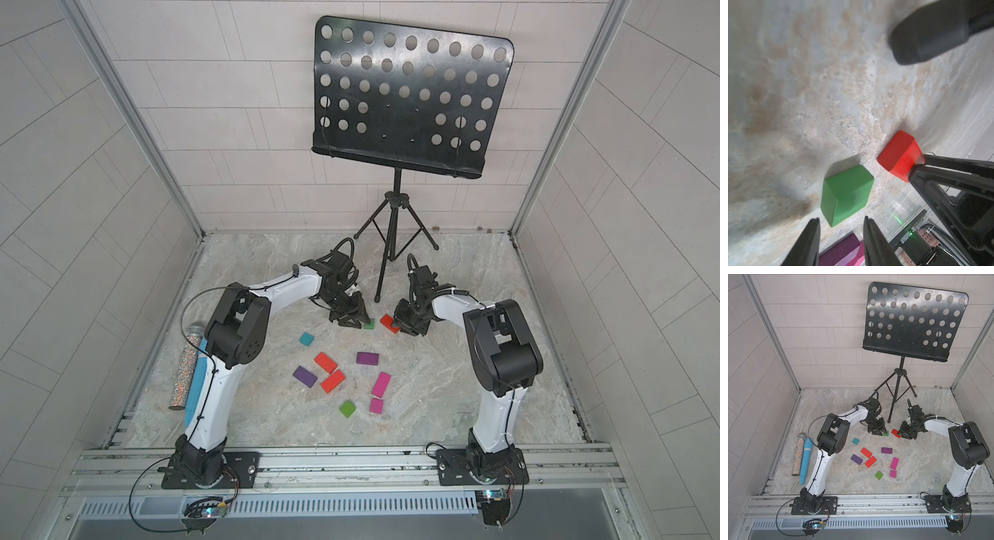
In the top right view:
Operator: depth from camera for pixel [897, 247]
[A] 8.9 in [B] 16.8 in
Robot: [B]
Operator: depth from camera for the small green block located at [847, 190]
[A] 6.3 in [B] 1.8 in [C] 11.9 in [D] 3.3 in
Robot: [D]
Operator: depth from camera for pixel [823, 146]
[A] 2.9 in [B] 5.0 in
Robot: [A]
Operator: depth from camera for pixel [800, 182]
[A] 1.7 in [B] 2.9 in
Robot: [B]
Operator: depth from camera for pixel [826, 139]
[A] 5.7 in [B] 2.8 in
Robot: [B]
